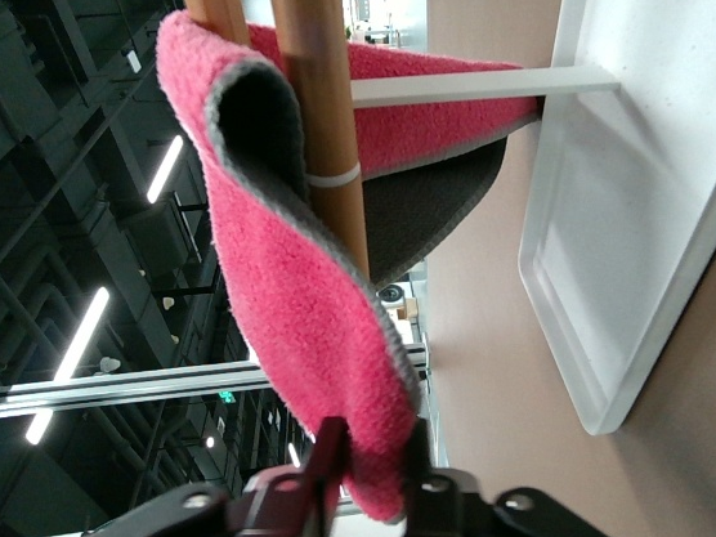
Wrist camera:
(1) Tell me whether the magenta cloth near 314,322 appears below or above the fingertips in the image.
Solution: above
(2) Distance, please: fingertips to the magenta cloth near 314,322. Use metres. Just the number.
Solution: 0.052
